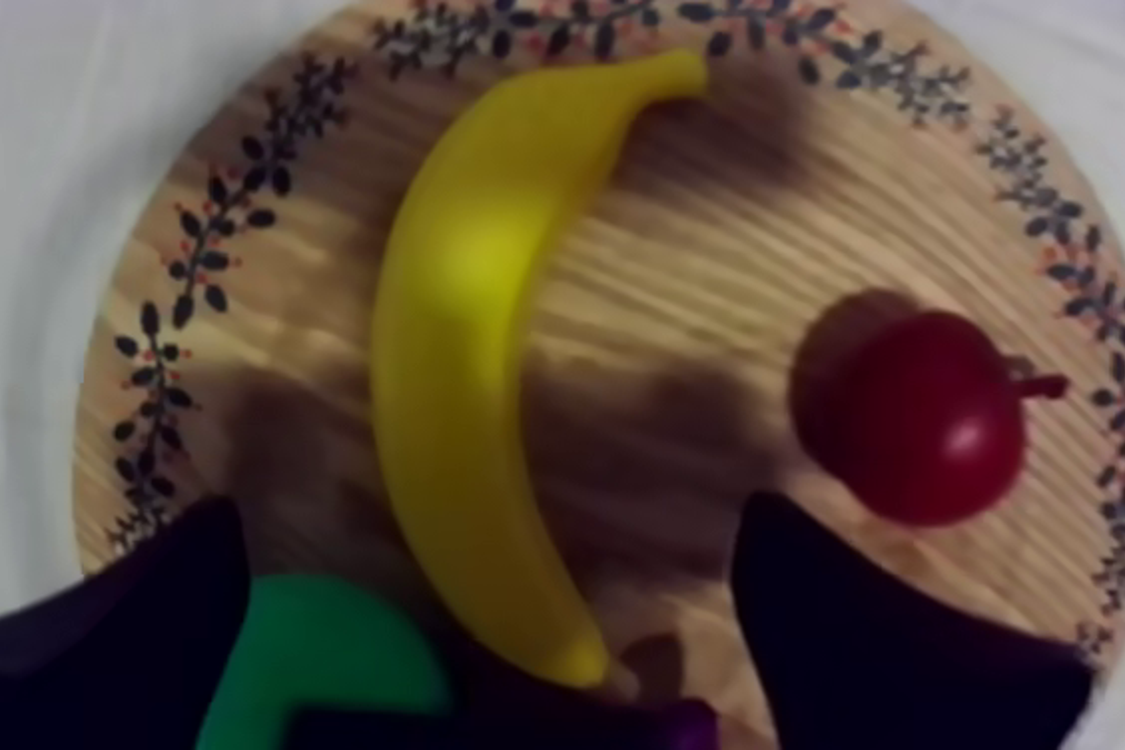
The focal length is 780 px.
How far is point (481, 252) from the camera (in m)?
0.148
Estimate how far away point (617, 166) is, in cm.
17.7
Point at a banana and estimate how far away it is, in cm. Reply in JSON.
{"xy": [519, 164], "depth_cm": 14.9}
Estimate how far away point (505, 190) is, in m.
0.149
